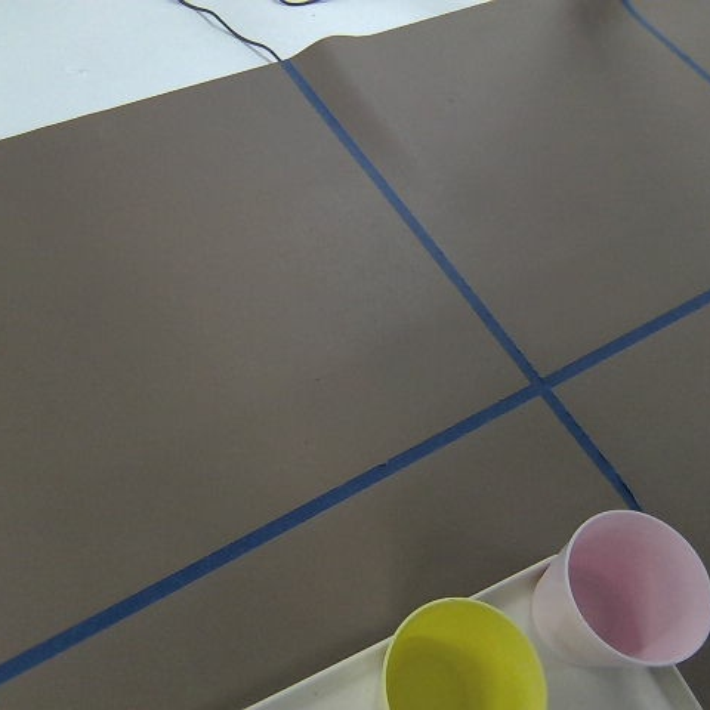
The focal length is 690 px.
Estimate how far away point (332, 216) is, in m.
0.57
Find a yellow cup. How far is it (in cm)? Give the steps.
Location: (459, 654)
Opposite edges: (386, 653), (536, 653)
Apparent size = 536 − 386 = 150 px
True size ≈ 8.3 cm
Depth = focal length × true size ÷ apparent size = 690 × 8.3 ÷ 150 = 38.2 cm
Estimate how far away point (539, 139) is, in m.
0.64
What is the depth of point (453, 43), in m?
0.70
